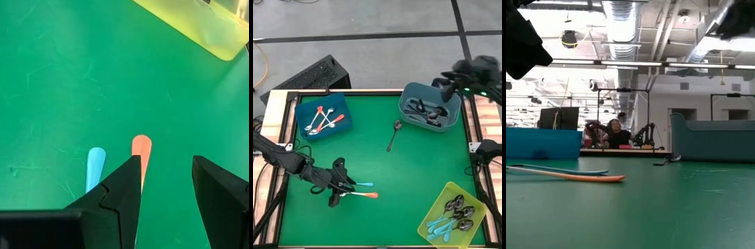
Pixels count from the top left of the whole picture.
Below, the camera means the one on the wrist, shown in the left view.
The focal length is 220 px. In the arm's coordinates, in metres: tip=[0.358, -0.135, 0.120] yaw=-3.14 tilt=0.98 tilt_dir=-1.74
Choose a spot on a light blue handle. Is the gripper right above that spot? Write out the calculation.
Light blue handle: pixel (96, 164)
Going straight down, the gripper lands at: (125, 219)
Error right in the picture ≈ -0.034 m
Error up in the picture ≈ 0.050 m
Picture right, in the arm's axes = (cos(yaw), sin(yaw)) = (cos(-3.14), sin(-3.14)) = (-1.000, -0.002)
Picture up, in the arm's axes = (-sin(yaw), cos(yaw)) = (0.002, -1.000)
Move = error right * picture right + error up * picture up = -0.034 * (-1.000, -0.002) + 0.050 * (0.002, -1.000) = (0.034, -0.050) m
Target = tip + move = (0.358, -0.135) + (0.034, -0.050) = (0.392, -0.185) m
Length of the move = sqrt(0.034^2 + (-0.050)^2) = 0.060 m
Lined up (within 0.02 m)? 0.060 >= 0.02, so no
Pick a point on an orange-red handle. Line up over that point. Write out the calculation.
Orange-red handle: pixel (141, 146)
Going straight down, the gripper lands at: (125, 219)
Error right in the picture ≈ 0.012 m
Error up in the picture ≈ 0.077 m
Picture right, in the arm's axes = (cos(yaw), sin(yaw)) = (cos(-3.14), sin(-3.14)) = (-1.000, -0.002)
Picture up, in the arm's axes = (-sin(yaw), cos(yaw)) = (0.002, -1.000)
Move = error right * picture right + error up * picture up = 0.012 * (-1.000, -0.002) + 0.077 * (0.002, -1.000) = (-0.012, -0.077) m
Target = tip + move = (0.358, -0.135) + (-0.012, -0.077) = (0.346, -0.212) m
Length of the move = sqrt((-0.012)^2 + (-0.077)^2) = 0.078 m
Lined up before moving (within 0.02 m)? 0.078 >= 0.02, so no
